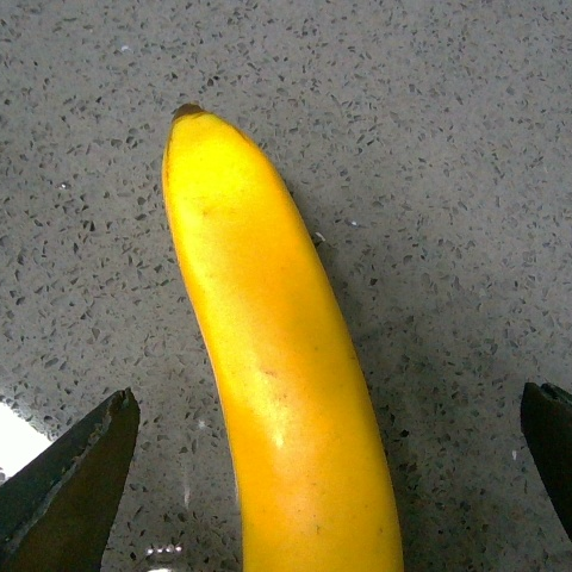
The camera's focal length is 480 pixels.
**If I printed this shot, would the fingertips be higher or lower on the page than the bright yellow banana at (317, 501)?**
In the shot, the fingertips appear higher than the bright yellow banana at (317, 501).

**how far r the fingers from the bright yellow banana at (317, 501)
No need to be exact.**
It's 0.02m.

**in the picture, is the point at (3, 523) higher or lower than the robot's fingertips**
The point at (3, 523) is lower in the picture.

